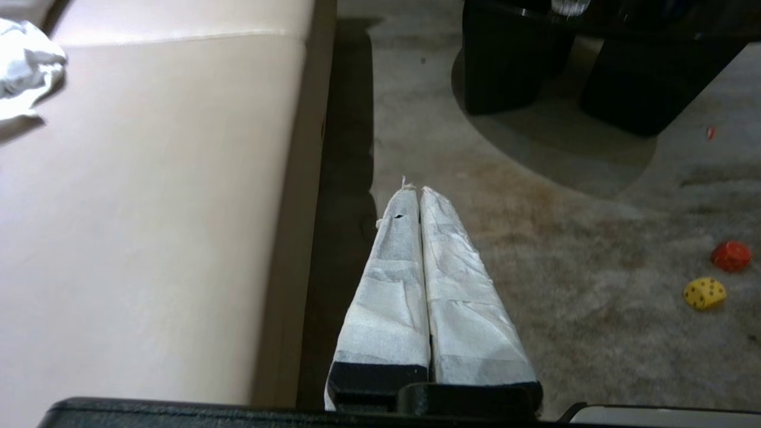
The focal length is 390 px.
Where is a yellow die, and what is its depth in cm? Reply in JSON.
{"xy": [704, 293], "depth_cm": 76.7}
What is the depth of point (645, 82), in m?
1.03
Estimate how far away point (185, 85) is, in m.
0.58
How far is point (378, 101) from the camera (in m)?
1.27
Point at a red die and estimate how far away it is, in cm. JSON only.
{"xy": [730, 255], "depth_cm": 82.0}
